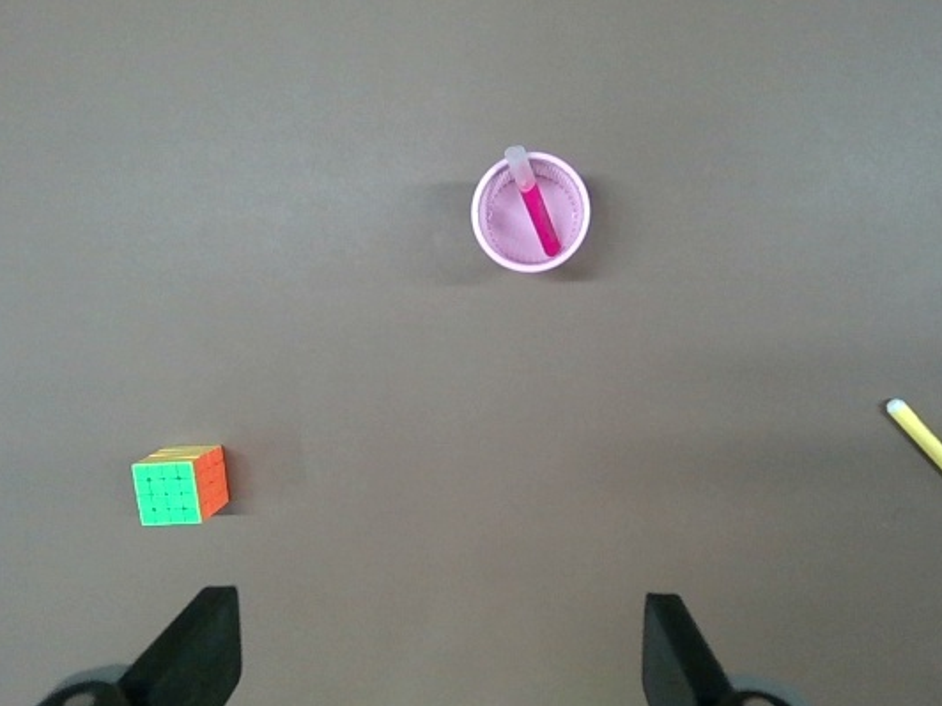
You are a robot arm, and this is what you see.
Query: The gripper should point straight at the marker near (540, 223). How far must it move in each in-plane direction? A rough figure will do.
Result: Right: 56 mm, then up: 150 mm.
Query: Say how far the tool tip is from the cup near (484, 234). A rough figure will do.
Result: 410 mm.
Query: gripper pushed 1000 mm where it points... still short of the marker near (540, 223)? True or false?
Result: False.
